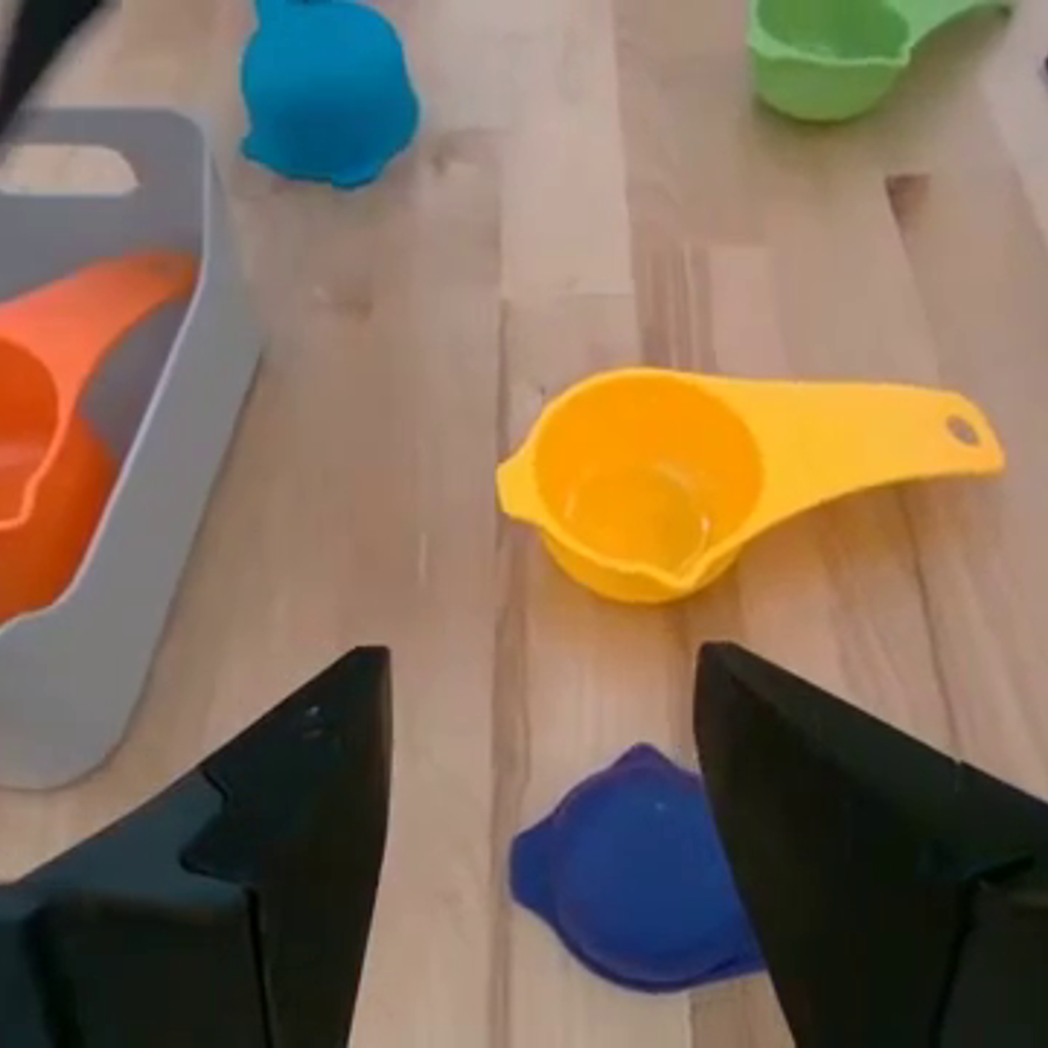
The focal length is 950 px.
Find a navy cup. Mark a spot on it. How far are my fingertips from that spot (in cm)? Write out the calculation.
Where the fingertips would meet: at (543, 699), depth ≈ 11.0 cm
Navy cup: at (638, 871), depth ≈ 21.0 cm
Forward = object depth − fingertip depth = 21.0 − 11.0 = 10.0 cm
Right of the fingertips ≈ 3.1 cm
Down from the fingertips ≈ 5.6 cm
Total distance = √(forward² + right² + down²) = √(10.0² + 3.1² + 5.6²) = 11.9 cm
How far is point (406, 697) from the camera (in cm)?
26.1
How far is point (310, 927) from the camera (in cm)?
7.0
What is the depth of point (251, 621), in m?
0.279
